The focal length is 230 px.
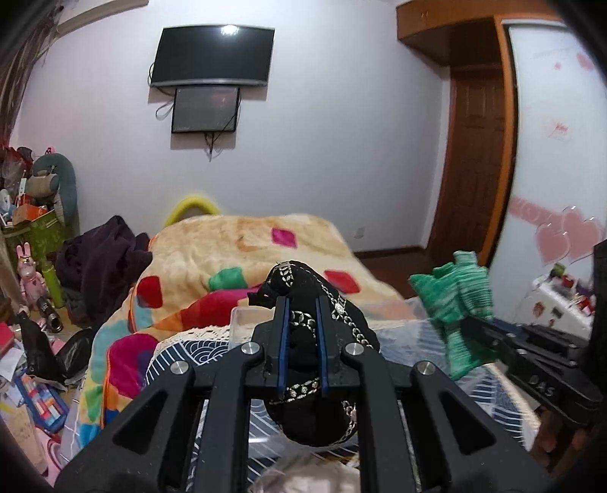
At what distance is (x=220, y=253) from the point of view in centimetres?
65.2

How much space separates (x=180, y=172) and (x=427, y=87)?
2.23 m

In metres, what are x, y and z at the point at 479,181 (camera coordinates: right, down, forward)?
(1.522, -0.559, 1.550)

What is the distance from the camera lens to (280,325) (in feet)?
0.30

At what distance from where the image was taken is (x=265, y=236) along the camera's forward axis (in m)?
0.76

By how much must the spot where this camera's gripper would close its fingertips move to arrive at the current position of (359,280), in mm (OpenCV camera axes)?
(155, 63, 515)

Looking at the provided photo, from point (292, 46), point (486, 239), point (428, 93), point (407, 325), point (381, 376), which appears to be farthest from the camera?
point (428, 93)

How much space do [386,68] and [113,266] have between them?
2.14 meters

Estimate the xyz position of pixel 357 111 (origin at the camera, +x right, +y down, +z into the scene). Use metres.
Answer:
(0.395, -1.001, 1.507)

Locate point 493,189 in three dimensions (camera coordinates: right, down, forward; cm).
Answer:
(156.9, -46.7, 142.0)

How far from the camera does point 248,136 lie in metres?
1.34

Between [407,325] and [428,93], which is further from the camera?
[428,93]

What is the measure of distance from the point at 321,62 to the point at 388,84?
0.61 metres

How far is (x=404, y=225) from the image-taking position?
2.14 m

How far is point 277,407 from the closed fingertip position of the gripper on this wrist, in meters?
0.06

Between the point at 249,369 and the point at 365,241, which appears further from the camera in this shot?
the point at 365,241

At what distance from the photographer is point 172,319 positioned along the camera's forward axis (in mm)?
434

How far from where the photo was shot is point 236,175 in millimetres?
1416

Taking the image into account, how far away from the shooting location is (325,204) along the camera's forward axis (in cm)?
173.4

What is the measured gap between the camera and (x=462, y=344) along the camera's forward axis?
14.2cm

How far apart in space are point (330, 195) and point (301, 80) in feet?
2.86

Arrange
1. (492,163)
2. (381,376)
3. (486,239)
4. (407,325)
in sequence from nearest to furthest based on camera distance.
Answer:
(381,376)
(407,325)
(486,239)
(492,163)

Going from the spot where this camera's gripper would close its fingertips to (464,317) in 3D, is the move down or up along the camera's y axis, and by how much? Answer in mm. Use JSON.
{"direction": "down", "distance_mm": 23}

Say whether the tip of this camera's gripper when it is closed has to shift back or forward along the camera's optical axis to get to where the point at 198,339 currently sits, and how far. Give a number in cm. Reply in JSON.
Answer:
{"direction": "forward", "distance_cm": 15.8}

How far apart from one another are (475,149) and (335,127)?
1.30 m

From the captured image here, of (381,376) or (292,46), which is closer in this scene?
(381,376)

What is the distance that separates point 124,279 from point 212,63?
4.159ft
